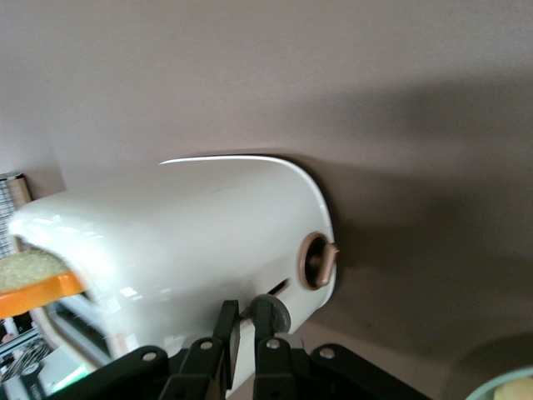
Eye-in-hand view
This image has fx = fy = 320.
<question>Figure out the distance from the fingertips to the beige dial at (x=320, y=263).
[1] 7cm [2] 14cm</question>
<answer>1</answer>
